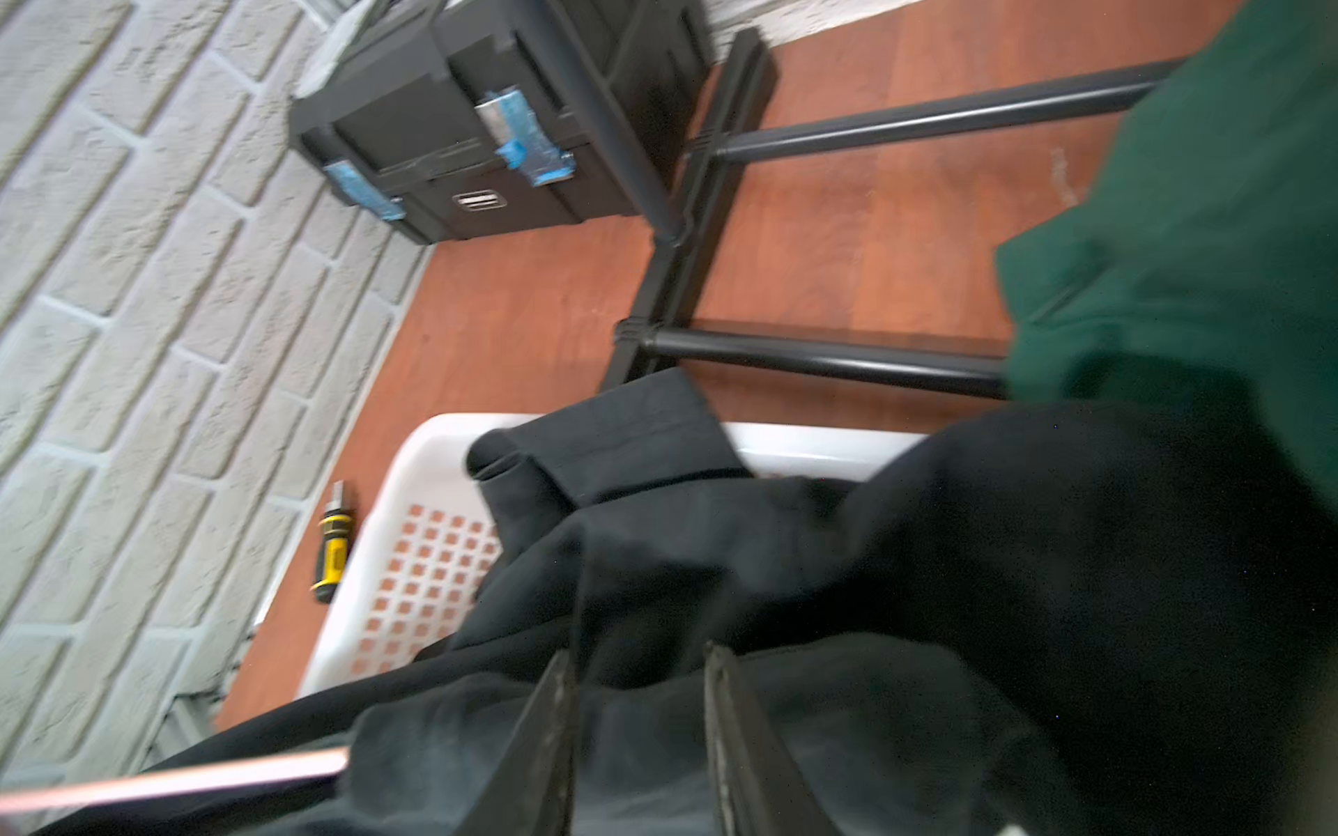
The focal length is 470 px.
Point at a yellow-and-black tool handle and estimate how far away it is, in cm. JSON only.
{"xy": [336, 524], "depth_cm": 45.9}
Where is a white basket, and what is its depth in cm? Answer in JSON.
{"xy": [425, 550], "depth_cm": 28.9}
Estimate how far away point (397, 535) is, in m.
0.28
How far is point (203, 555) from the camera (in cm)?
52.4
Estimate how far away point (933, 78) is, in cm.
32.9
